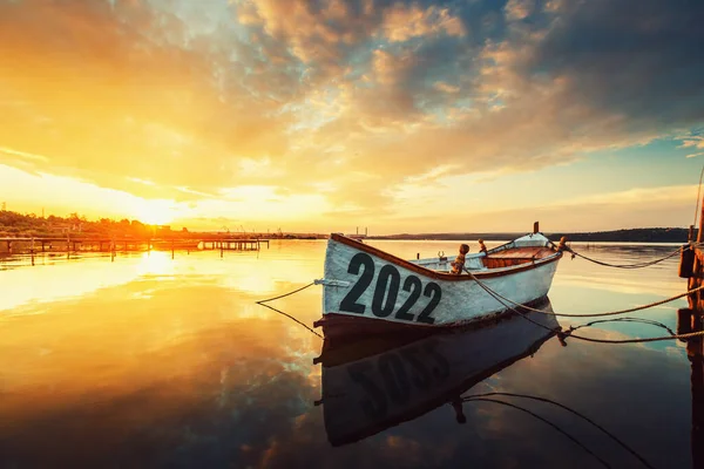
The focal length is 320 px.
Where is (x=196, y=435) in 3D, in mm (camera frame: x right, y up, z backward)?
(-2142, -2772, -4363)

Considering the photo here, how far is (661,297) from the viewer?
1608 centimetres

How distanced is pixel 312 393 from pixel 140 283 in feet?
53.6

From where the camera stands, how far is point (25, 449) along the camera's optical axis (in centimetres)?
402

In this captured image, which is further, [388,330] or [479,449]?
[388,330]

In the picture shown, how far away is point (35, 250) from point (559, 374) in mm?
59679

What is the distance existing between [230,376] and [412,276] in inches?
184

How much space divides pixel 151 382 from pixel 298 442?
347cm

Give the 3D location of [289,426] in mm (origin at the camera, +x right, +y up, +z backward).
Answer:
(-928, -2835, -4680)

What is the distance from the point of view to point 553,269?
13648mm

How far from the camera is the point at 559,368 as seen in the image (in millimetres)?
7066

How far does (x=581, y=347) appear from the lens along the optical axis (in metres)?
8.54

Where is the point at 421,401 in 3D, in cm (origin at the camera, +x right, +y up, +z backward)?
(123, -294, -557)

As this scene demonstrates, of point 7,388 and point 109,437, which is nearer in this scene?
point 109,437

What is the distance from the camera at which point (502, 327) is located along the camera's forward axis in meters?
10.5

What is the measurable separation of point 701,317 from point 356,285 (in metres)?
10.7

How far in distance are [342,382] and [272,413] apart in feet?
5.34

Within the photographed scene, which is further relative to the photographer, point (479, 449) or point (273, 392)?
point (273, 392)

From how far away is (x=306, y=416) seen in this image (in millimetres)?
4965

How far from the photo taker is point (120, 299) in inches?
523

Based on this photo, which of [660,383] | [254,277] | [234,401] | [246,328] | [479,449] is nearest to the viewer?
[479,449]

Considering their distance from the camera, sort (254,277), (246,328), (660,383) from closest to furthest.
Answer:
(660,383) < (246,328) < (254,277)

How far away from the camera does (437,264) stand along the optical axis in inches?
508
